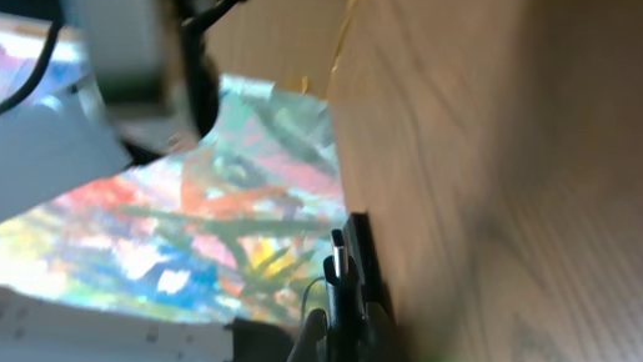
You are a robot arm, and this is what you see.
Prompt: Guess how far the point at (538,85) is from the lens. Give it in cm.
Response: It's 25.7 cm away.

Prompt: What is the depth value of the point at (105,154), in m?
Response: Roughly 0.231 m from the viewpoint.

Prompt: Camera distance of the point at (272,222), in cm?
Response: It's about 110.6 cm away.

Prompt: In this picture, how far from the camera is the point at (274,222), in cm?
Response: Roughly 110.6 cm from the viewpoint.

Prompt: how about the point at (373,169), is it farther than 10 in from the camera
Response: Yes.

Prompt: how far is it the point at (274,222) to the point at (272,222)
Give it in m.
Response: Roughly 0.003 m in a straight line.

